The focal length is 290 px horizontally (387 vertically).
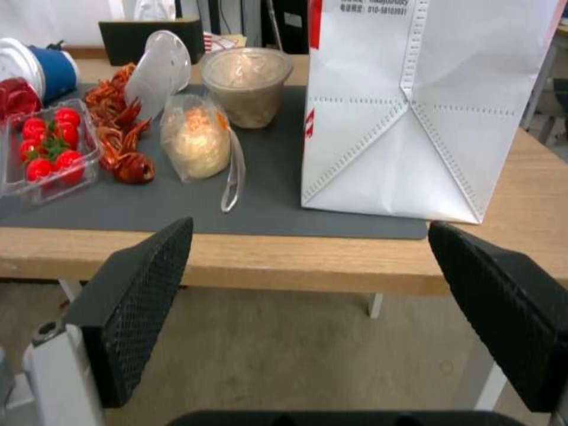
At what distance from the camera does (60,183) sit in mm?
341

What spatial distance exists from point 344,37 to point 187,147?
0.209 m

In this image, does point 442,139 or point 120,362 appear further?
point 442,139

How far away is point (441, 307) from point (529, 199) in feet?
3.353

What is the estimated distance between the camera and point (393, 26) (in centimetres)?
24.6

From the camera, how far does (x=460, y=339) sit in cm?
114.7

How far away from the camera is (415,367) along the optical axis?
3.504 ft

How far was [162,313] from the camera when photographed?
0.095 metres

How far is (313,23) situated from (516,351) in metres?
0.230

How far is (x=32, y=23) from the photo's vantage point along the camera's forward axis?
31.81 inches

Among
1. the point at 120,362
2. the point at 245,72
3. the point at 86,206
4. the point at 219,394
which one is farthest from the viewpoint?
the point at 219,394

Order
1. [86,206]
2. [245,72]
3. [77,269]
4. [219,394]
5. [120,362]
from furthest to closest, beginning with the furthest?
1. [219,394]
2. [245,72]
3. [86,206]
4. [77,269]
5. [120,362]

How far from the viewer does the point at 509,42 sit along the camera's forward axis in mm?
234

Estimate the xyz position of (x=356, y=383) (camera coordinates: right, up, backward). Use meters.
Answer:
(0.260, -0.458, -1.030)

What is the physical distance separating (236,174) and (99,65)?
0.616 m

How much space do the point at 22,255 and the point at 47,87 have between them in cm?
36.4

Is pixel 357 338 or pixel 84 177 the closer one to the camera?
pixel 84 177

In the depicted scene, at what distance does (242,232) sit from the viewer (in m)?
0.309

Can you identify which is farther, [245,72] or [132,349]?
[245,72]

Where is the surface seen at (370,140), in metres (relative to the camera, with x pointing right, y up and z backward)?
(0.087, 0.055, -0.289)

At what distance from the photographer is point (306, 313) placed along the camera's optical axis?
121.2cm

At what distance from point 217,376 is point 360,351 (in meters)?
0.541

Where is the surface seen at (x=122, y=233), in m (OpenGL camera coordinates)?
(-0.175, -0.016, -0.309)
